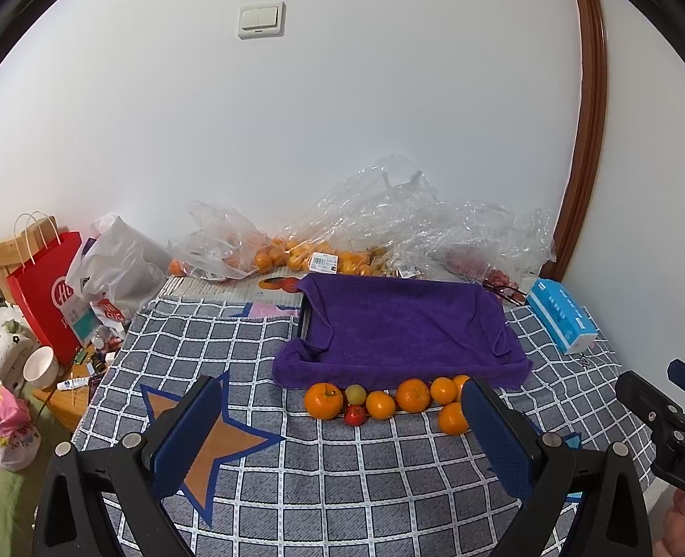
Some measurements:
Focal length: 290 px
The camera sees the checked cloth at pixel [348, 496] at a depth of 21.6 centimetres.
Looking at the spot at [344, 88] and the spot at [573, 249], the one further back is the spot at [573, 249].
In camera coordinates, the spot at [222, 479] has a depth of 21.5 centimetres.
Ranking the spot at [452, 431] and the spot at [130, 340] by depth, the farther comes out as the spot at [130, 340].
In this image, the depth of the purple towel at pixel [404, 332] is roughly 43.1 centimetres.
